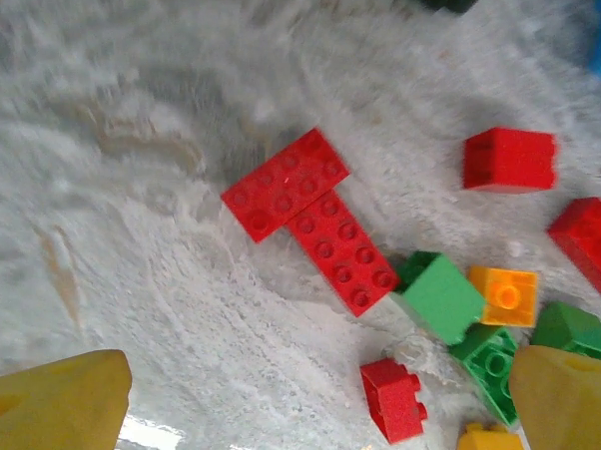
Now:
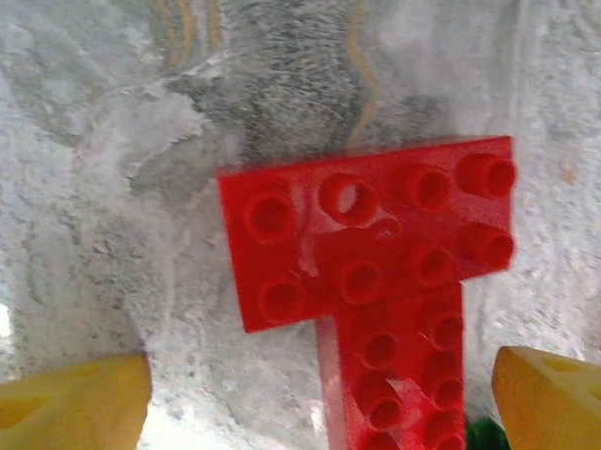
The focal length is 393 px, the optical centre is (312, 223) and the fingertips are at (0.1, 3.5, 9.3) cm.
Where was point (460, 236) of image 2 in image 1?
[318, 171]
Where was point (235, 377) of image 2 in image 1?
[273, 278]
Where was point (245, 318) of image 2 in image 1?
[252, 238]
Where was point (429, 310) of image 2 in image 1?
[324, 204]
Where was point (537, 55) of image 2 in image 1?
[325, 86]
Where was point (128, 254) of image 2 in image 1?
[207, 245]
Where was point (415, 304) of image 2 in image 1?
[317, 205]
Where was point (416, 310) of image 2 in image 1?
[319, 207]
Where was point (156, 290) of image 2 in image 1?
[224, 254]
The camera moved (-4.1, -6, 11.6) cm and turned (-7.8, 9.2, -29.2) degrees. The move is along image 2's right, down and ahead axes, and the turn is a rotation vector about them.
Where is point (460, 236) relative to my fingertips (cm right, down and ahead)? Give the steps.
In image 1: (318, 171)
Lens distortion: small
With the camera's turn undone = (318, 171) rotated by (7.8, -9.2, 29.2) degrees = (296, 111)
Shift in x = 296 - 460 = -164 px
Pixels from centre = 296 - 312 = -16 px
Depth = (focal length * move right - pixels from centre * move ahead) / shift = (393 * (-4.1) - (-16) * 11.6) / (-164) = (-1611.3 - (-185.6)) / (-164) = -1425.7 / (-164) = 8.7 cm
Right of the camera = (x - centre x) * depth / focal length = (460 - 312) * 8.7 / 393 = 3.3 cm
Down from the camera = (y - centre y) * depth / focal length = (236 - 223) * 8.7 / 393 = 0.3 cm
From the fingertips = (right, down, depth) - fingertips = (3.3, 0.3, 8.7) - (0.1, 3.5, 9.3) = (3.2, -3.2, -0.6) cm
Between the fingers? no
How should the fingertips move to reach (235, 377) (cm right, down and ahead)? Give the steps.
In image 1: (273, 278)
Lens distortion: small
With the camera's turn undone = (273, 278) rotated by (7.8, -9.2, 29.2) degrees = (201, 185)
Shift in y = 185 - 377 = -192 px
Pixels from centre = 185 - 223 = -38 px
Depth = (focal length * move down - pixels from centre * move ahead) / shift = (393 * (-6) - (-38) * 11.6) / (-192) = (-2358 - (-440.8)) / (-192) = -1917.2 / (-192) = 10.0 cm
Right of the camera = (x - centre x) * depth / focal length = (235 - 312) * 10.0 / 393 = -2.0 cm
Down from the camera = (y - centre y) * depth / focal length = (377 - 223) * 10.0 / 393 = 3.9 cm
From the fingertips = (right, down, depth) - fingertips = (-2.0, 3.9, 10.0) - (0.1, 3.5, 9.3) = (-2.1, 0.4, 0.7) cm
Between the fingers? maybe
